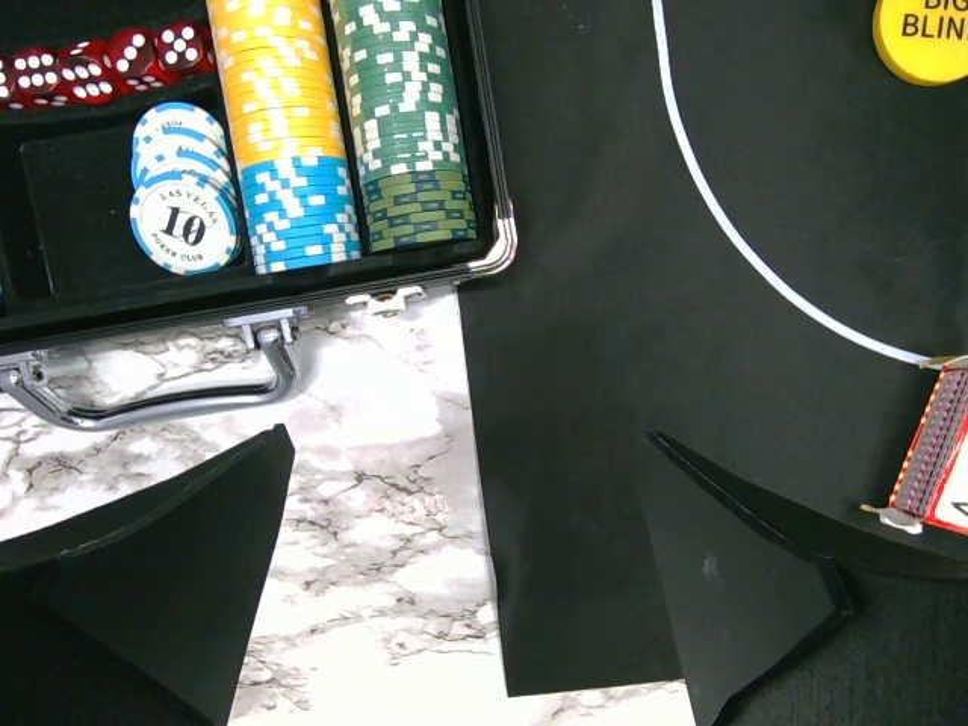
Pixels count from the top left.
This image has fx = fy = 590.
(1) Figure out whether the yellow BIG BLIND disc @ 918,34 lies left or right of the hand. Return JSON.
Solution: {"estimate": "right"}
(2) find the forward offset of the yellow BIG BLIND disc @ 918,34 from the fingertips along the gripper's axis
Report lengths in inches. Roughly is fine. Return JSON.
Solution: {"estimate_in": 7}
